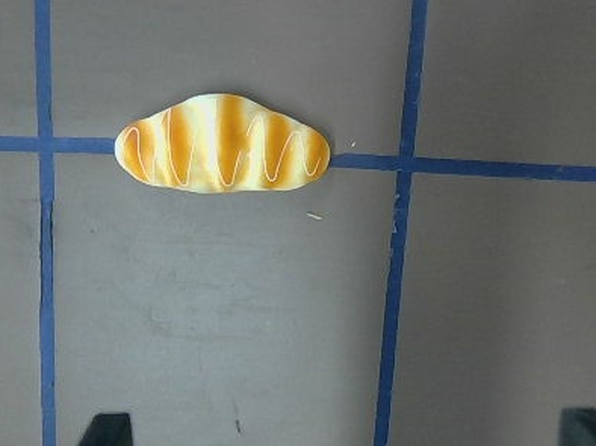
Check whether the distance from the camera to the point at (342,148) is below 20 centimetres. no
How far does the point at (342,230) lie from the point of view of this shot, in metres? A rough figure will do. 0.47 metres
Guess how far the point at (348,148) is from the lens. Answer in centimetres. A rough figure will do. 46 centimetres
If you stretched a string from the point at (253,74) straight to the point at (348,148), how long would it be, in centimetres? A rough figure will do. 8 centimetres
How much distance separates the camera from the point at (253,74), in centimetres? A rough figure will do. 46 centimetres
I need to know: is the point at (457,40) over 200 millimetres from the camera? yes
